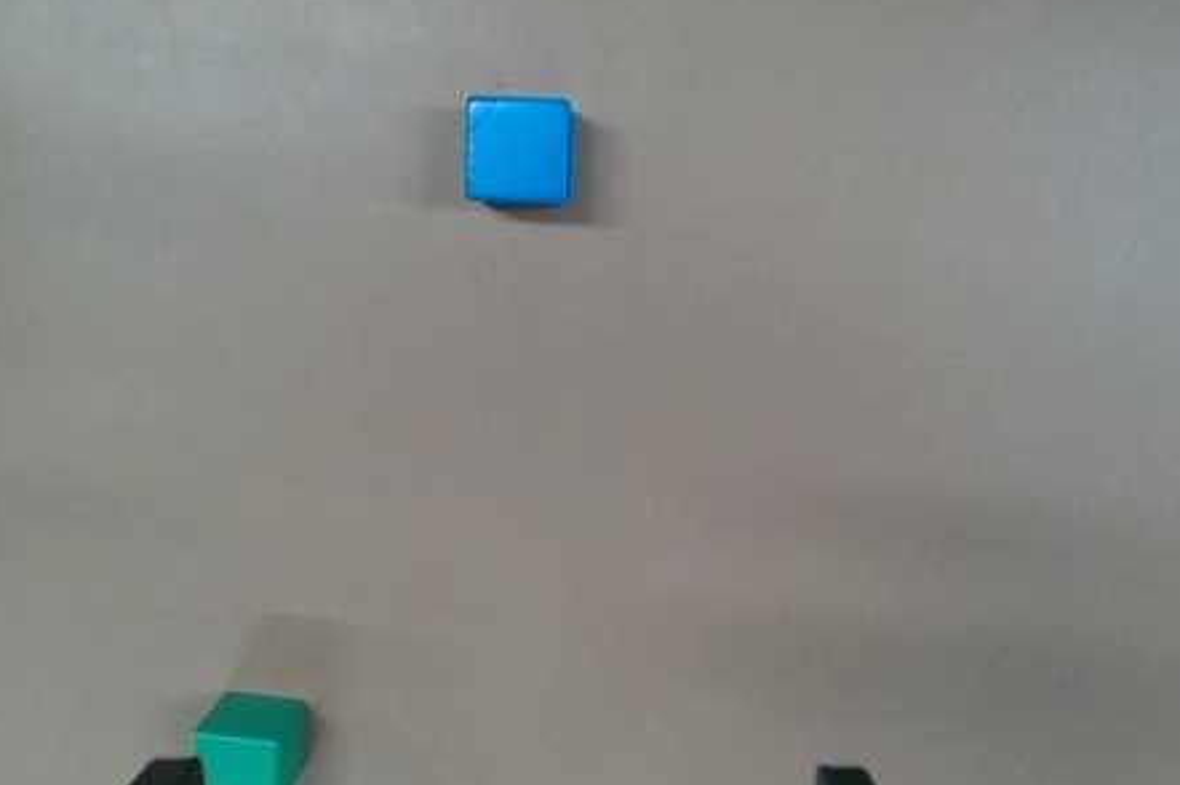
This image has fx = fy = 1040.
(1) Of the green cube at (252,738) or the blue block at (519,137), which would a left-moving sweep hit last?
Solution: the green cube
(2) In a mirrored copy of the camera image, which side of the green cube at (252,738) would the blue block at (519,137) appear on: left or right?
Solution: left
